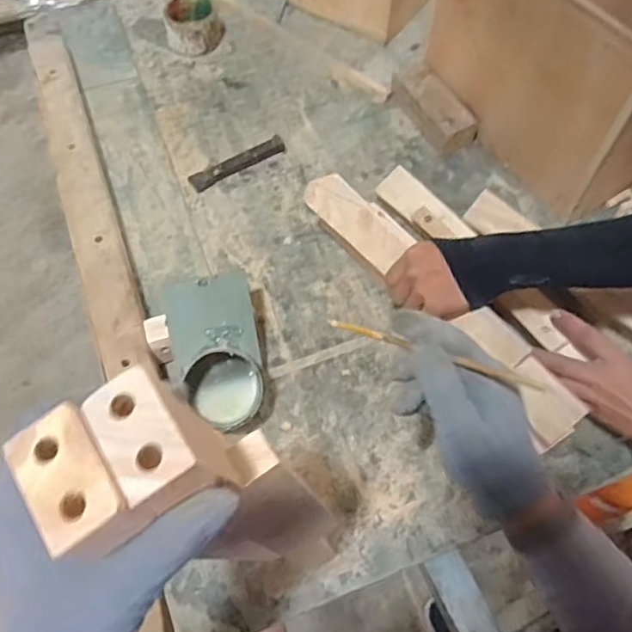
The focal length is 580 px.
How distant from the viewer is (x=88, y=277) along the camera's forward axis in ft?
2.19

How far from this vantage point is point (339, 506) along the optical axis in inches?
22.86

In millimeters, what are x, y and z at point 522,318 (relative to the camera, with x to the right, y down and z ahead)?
(221, 3, 625)

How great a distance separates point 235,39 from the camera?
0.95 m

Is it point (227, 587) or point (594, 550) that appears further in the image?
point (227, 587)

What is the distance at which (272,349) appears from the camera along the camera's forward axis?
672mm

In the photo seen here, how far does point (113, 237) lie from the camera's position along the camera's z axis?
2.317 feet

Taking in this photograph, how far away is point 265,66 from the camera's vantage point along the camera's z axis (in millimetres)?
915

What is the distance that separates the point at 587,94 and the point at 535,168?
0.429 ft

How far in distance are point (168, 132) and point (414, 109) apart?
0.36 metres

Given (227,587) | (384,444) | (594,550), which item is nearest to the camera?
(594,550)

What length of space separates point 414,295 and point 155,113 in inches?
20.96

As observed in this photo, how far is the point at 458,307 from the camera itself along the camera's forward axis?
0.56m

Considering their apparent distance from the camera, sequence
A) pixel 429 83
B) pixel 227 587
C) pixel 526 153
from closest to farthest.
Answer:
pixel 227 587 → pixel 526 153 → pixel 429 83

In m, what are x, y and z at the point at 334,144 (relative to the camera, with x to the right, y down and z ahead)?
(0.027, -0.246, 0.839)

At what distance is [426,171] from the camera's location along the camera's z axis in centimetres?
80.4

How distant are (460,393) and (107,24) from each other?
3.082ft

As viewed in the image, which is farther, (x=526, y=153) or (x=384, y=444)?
(x=526, y=153)

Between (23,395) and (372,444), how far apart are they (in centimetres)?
121.0

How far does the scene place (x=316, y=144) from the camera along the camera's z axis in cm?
83.9

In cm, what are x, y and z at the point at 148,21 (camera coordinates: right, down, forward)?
(-28.6, -50.1, 98.6)

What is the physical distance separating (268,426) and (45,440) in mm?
426

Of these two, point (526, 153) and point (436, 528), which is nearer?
point (436, 528)
